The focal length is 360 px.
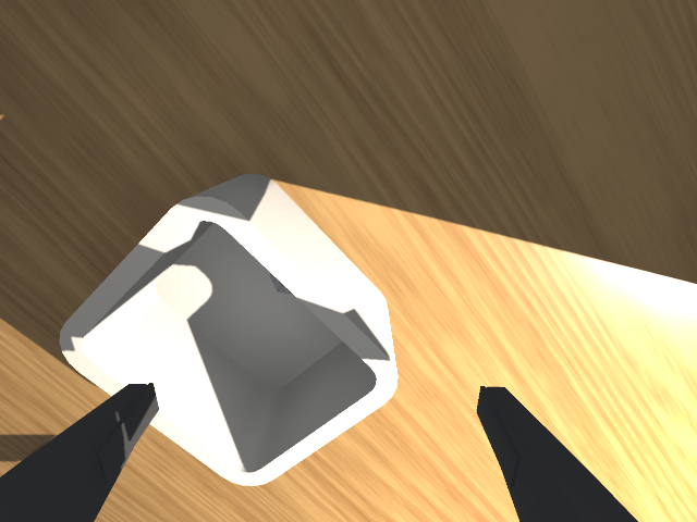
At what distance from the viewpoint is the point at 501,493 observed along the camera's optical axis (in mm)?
236

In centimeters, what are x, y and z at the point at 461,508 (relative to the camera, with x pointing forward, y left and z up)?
(24.2, -7.5, -16.5)

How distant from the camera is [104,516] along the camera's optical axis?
25.6 cm

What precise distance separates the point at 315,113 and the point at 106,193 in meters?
0.107

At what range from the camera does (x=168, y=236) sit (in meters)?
0.121

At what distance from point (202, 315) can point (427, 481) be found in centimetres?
17.6

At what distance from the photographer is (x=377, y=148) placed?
0.534ft

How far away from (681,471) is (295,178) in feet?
0.953

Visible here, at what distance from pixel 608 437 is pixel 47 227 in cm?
33.0

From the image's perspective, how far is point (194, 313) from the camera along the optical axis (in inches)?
7.57

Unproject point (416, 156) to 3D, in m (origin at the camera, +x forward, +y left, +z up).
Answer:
(0.163, -0.031, 0.047)

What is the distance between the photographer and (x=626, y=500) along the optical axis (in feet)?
0.771

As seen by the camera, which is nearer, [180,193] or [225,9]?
[225,9]

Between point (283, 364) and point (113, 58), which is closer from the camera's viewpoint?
point (113, 58)

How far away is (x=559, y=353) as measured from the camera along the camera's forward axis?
0.198 m

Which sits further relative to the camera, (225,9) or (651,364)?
(651,364)

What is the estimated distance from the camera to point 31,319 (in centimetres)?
20.0
